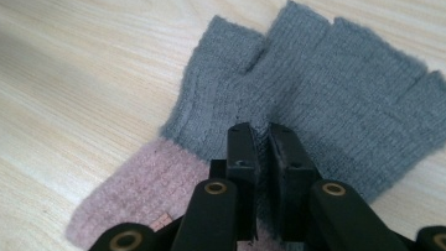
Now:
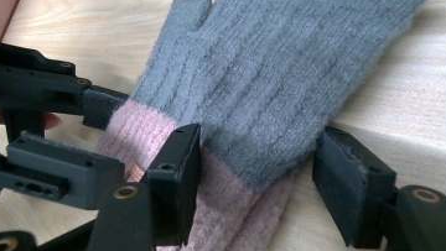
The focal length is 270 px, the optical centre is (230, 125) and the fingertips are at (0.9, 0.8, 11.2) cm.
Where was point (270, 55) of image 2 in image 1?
[310, 143]
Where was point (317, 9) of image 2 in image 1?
[362, 107]
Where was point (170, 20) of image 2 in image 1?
[208, 45]
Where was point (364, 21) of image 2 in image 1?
[404, 134]
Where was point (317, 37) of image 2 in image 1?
[357, 137]
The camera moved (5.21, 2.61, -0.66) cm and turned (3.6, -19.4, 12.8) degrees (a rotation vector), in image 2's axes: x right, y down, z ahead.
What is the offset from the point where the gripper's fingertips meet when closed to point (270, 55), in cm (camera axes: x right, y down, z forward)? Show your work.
In image 1: (310, 143)
Lens distortion: small
With the camera's turn undone = (310, 143) rotated by (-3.6, 19.4, -12.8) degrees = (430, 132)
Shift in x = 430 − 270 = 160 px
Pixels from centre = 430 − 230 = 200 px
Depth = (focal length × move right − pixels from centre × move ahead) / shift = (270 × 5.21 − 200 × (-0.66)) / 160 = (1406.7 − (-132)) / 160 = 1538.7 / 160 = 9.6 cm
Right of the camera = (x − centre x) × depth / focal length = (270 − 230) × 9.6 / 270 = 1.4 cm
Down from the camera = (y − centre y) × depth / focal length = (55 − 125) × 9.6 / 270 = -2.5 cm
From the fingertips = (right, down, depth) − fingertips = (1.4, -2.5, 9.6) − (0.9, 0.8, 11.2) = (0.5, -3.3, -1.6) cm
If I closed now, would that point be between the fingertips? no
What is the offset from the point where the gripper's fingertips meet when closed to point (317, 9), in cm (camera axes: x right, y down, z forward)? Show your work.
In image 1: (362, 107)
Lens distortion: small
With the camera's turn undone = (362, 107) rotated by (-3.6, 19.4, -12.8) degrees = (494, 73)
Shift in x = 494 − 317 = 177 px
Pixels from centre = 494 − 230 = 264 px
Depth = (focal length × move right − pixels from centre × move ahead) / shift = (270 × 5.21 − 264 × (-0.66)) / 177 = (1406.7 − (-174.24)) / 177 = 1580.94 / 177 = 8.9 cm
Right of the camera = (x − centre x) × depth / focal length = (317 − 230) × 8.9 / 270 = 2.9 cm
Down from the camera = (y − centre y) × depth / focal length = (9 − 125) × 8.9 / 270 = -3.8 cm
From the fingertips = (right, down, depth) − fingertips = (2.9, -3.8, 8.9) − (0.9, 0.8, 11.2) = (2.0, -4.6, -2.3) cm
If I closed now, would that point be between the fingertips? no
